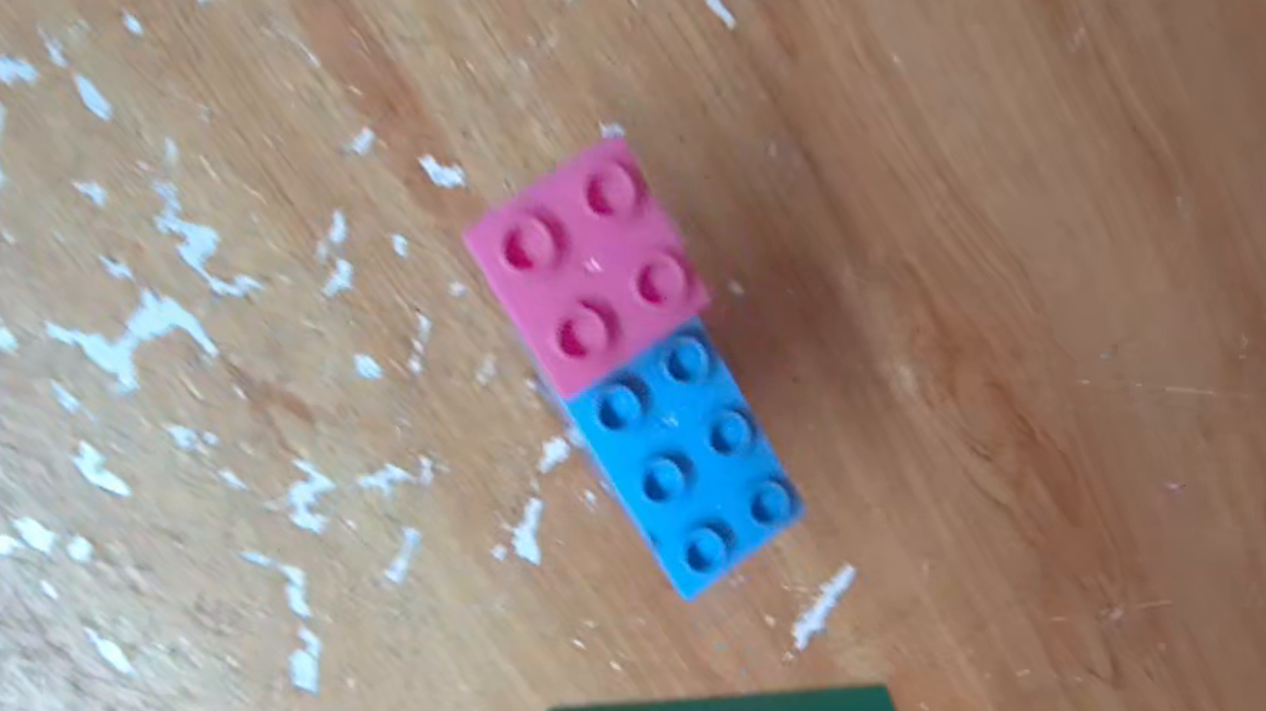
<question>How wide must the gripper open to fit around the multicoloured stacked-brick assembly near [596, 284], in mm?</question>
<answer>30mm, roughly.</answer>
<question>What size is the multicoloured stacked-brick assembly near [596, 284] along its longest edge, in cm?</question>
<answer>It comes to about 8.0cm.</answer>
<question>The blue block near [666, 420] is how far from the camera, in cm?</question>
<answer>Roughly 19.5cm from the viewpoint.</answer>
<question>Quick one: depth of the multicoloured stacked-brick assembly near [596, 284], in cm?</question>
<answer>That's 17.0cm.</answer>
